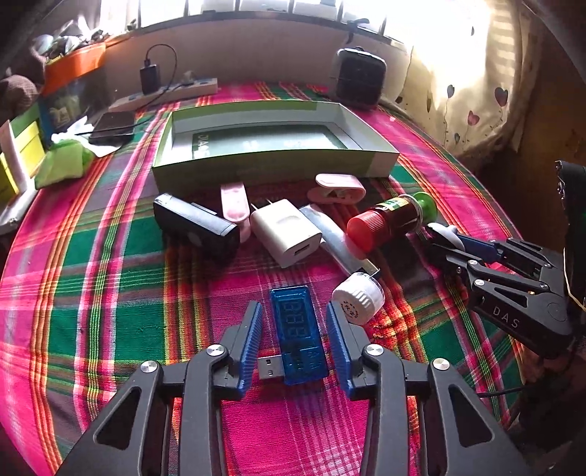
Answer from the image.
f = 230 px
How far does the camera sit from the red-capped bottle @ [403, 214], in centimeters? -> The camera is 15.5 centimeters from the red-capped bottle @ [403, 214].
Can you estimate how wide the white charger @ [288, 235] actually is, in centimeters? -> My estimate is 4.4 centimeters.
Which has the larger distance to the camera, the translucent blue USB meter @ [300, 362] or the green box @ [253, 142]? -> It would be the green box.
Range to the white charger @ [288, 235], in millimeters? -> Approximately 138 millimeters.
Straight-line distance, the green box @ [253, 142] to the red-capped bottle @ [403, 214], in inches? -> About 7.1 inches, straight-line.
